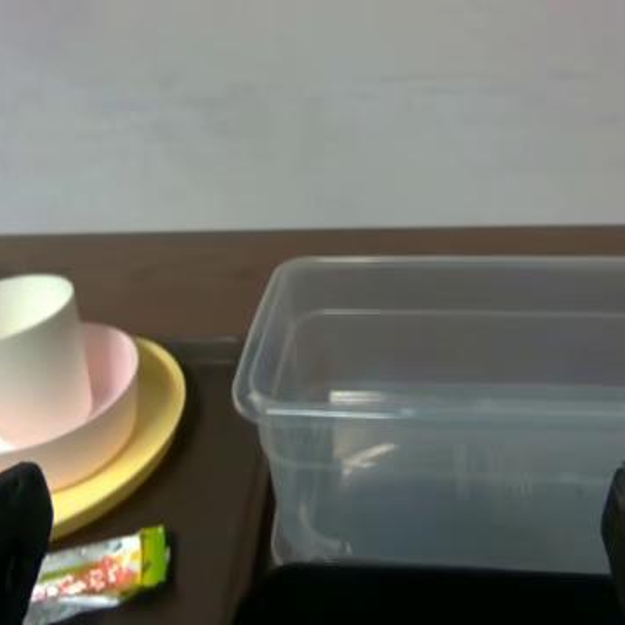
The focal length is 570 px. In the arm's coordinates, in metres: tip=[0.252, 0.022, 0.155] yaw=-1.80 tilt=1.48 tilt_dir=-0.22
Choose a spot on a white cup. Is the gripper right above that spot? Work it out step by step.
White cup: pixel (6, 353)
Where the gripper would land: below the image
Offset right in the image ≈ -0.170 m
Offset up in the image ≈ 0.174 m
Image right, in the arm's axes = (cos(yaw), sin(yaw)) = (cos(-1.80), sin(-1.80)) = (-0.227, -0.974)
Image up, in the arm's axes = (-sin(yaw), cos(yaw)) = (0.974, -0.227)
Move = offset right * image right + offset up * image up = -0.170 * (-0.227, -0.974) + 0.174 * (0.974, -0.227) = (0.208, 0.126) m
Goal = tip + move = (0.252, 0.022) + (0.208, 0.126) = (0.460, 0.148) m
Distance to move = sqrt(0.208^2 + 0.126^2) = 0.243 m
Lined up (within 0.02 m)? 0.243 >= 0.02, so no
